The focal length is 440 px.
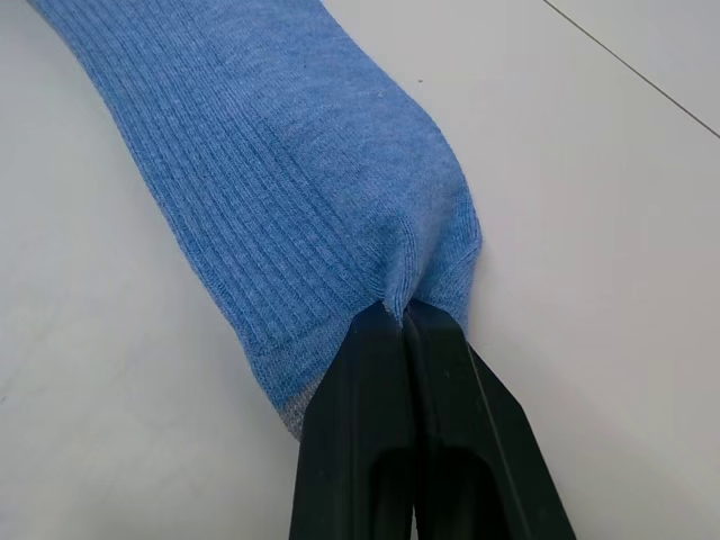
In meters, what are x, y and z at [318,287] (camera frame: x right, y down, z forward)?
(-0.009, 0.005, 0.099)

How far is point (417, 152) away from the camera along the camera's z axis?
11.5 centimetres

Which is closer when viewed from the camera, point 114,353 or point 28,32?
point 114,353

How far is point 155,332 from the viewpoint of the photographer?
0.102m

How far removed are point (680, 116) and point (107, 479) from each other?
0.223 meters

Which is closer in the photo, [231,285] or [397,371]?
[397,371]

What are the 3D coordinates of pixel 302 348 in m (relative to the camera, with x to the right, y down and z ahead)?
(-0.012, 0.017, 0.094)

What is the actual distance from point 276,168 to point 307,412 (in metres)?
0.067

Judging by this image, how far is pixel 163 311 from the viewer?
103 mm

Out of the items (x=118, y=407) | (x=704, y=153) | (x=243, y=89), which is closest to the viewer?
(x=118, y=407)

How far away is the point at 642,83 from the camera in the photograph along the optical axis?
17.6cm

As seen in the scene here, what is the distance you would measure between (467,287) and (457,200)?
0.076 ft

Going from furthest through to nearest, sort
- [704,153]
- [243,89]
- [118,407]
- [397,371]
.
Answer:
[704,153] → [243,89] → [118,407] → [397,371]

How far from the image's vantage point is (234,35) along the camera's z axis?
130mm

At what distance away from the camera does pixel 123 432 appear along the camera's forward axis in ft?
0.311

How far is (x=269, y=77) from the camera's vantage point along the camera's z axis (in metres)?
0.124

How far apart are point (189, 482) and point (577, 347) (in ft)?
0.327

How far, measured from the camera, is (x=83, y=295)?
0.104 meters

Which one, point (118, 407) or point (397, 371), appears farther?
point (118, 407)

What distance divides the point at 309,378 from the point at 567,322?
0.234 feet

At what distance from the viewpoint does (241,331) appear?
9.7 centimetres

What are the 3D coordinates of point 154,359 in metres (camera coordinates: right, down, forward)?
(-0.047, 0.021, 0.100)

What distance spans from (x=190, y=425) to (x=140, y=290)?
34mm
